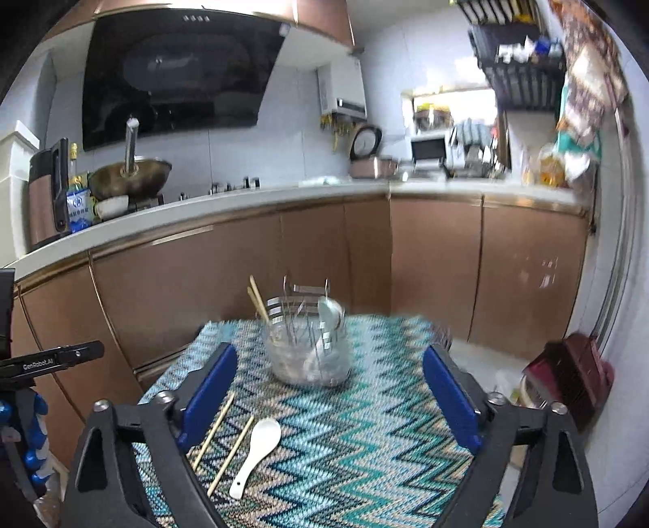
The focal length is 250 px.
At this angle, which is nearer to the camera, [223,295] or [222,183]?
[223,295]

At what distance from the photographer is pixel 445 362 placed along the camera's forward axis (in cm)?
9.2

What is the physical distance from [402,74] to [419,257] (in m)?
1.35

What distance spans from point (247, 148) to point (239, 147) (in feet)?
0.17

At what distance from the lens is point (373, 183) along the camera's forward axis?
3.347 ft

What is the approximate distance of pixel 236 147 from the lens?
1105mm

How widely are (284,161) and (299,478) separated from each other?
1.44 meters

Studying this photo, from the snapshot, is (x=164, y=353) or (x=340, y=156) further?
(x=340, y=156)

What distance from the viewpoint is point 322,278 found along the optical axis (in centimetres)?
92.2

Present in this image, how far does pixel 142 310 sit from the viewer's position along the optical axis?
1.634 ft

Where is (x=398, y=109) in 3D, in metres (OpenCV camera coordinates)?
(0.477, -1.179, 1.428)

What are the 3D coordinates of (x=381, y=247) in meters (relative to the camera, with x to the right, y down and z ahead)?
(0.240, -0.134, 1.148)

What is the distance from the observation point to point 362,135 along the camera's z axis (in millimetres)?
1471

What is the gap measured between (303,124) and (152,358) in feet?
4.79

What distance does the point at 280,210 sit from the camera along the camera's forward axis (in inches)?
29.14

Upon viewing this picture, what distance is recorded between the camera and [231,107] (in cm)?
92.7

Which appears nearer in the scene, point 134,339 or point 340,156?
point 134,339
